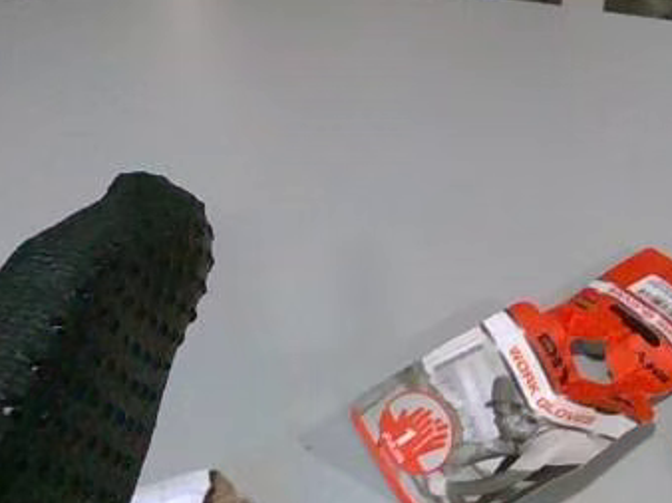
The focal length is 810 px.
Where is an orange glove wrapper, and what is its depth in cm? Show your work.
Position in the image: (541, 386)
Edge pixels: (507, 307), (596, 460)
Apparent size = sqrt((596 - 507)^2 + (460 - 307)^2) = 177 px
Actual size: about 5.9 cm
Depth = focal length * actual size / apparent size = 810 * 5.9 / 177 = 27.0 cm
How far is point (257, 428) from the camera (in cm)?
25.4
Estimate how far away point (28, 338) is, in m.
0.065
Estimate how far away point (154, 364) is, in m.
0.084
